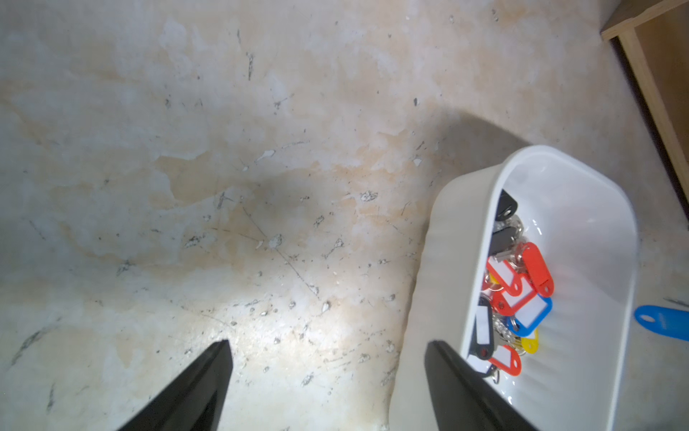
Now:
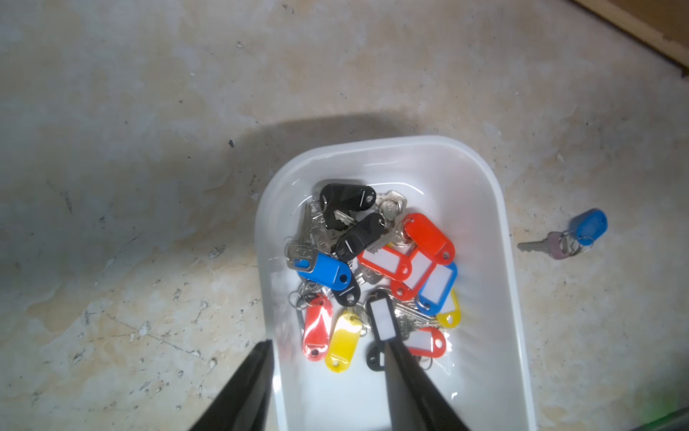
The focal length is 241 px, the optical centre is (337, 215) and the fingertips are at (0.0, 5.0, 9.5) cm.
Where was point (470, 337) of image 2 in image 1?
[544, 367]
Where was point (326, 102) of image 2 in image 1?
[494, 111]
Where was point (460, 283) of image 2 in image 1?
[550, 317]
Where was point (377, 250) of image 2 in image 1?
[500, 260]
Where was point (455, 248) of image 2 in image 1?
[554, 286]
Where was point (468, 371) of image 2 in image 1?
[527, 397]
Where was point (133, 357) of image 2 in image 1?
[253, 266]
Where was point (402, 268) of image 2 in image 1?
[514, 285]
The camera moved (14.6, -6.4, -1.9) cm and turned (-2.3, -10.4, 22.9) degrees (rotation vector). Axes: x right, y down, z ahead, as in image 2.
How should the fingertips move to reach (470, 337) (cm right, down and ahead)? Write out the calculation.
In image 1: (544, 367)
Lens distortion: small
Without the rotation = (544, 367) rotated by (2.3, 10.4, -22.9) degrees = (684, 267)
Shift in x = 684 - 470 = 214 px
Pixels from centre = 684 - 337 = 347 px
Depth = (focal length · move right - pixels from centre · move ahead) / shift = (241 · 14.6 - 347 · (-1.9)) / 214 = (3518.6 - (-659.3)) / 214 = 4177.9 / 214 = 19.5 cm
Right of the camera ≈ 10.8 cm
Down from the camera ≈ 9.2 cm
Offset = (right, down, depth) - fingertips = (10.8, 9.2, 19.5) - (0.0, 5.0, 9.5) = (10.8, 4.2, 10.0) cm
Between the fingers? no
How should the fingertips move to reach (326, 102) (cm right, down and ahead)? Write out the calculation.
In image 1: (494, 111)
Lens distortion: small
Without the rotation = (494, 111) rotated by (2.3, 10.4, -22.9) degrees = (502, 13)
Shift in x = 502 - 326 = 176 px
Pixels from centre = 502 - 337 = 165 px
Depth = (focal length · move right - pixels from centre · move ahead) / shift = (241 · 14.6 - 165 · (-1.9)) / 176 = (3518.6 - (-313.5)) / 176 = 3832.1 / 176 = 21.8 cm
Right of the camera ≈ -1.0 cm
Down from the camera ≈ -9.6 cm
Offset = (right, down, depth) - fingertips = (-1.0, -9.6, 21.8) - (0.0, 5.0, 9.5) = (-1.0, -14.6, 12.3) cm
Between the fingers? no
